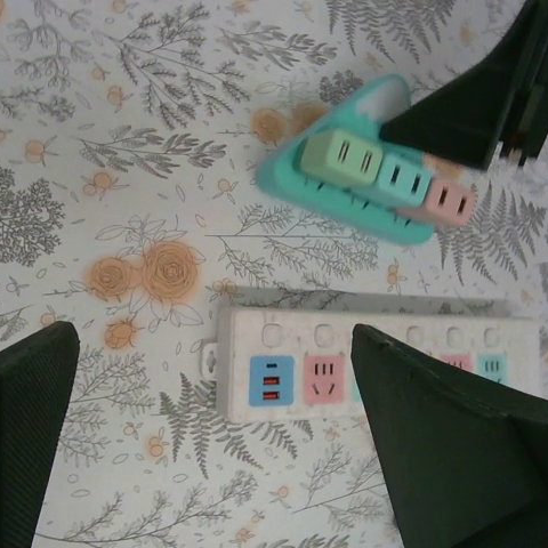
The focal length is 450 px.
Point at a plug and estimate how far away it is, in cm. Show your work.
Location: (448, 206)
Endpoints: (431, 223), (445, 179)
Span in the image = √((445 - 431)² + (223 - 179)²) = 46 px
Actual span ≈ 3.3 cm
Depth = focal length · actual span / span in the image = 450 · 3.3 / 46 = 32.3 cm
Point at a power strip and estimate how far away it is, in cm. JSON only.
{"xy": [283, 368], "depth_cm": 31.2}
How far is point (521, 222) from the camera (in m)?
0.45
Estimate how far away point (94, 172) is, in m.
0.31
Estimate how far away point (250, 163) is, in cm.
34.9
